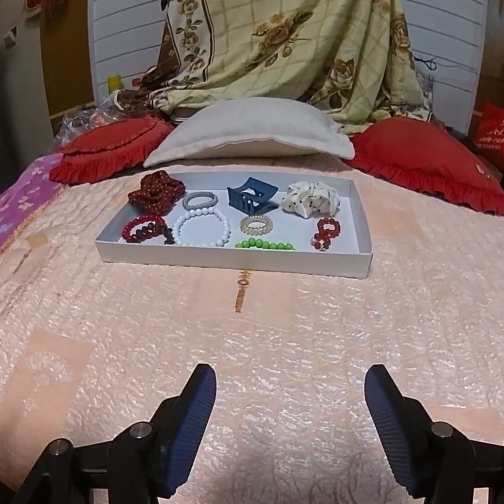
the scrunchie seen at (312, 197) real-world length: 8.3 centimetres
est. distance the pink bedspread seen at (283, 338) to the scrunchie seen at (312, 197): 22.5 centimetres
camera range to the scrunchie seen at (312, 197): 40.3 centimetres
depth to the white tray seen at (234, 261): 32.8 centimetres
